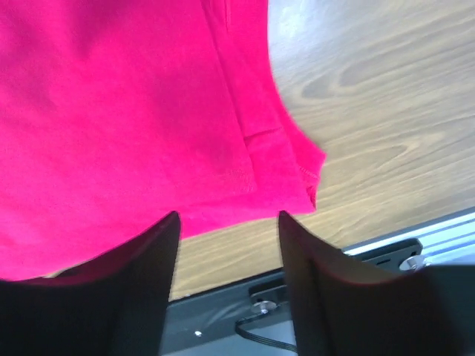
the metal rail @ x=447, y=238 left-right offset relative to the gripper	24.4 centimetres to the right
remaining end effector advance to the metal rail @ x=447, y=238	7.8 centimetres
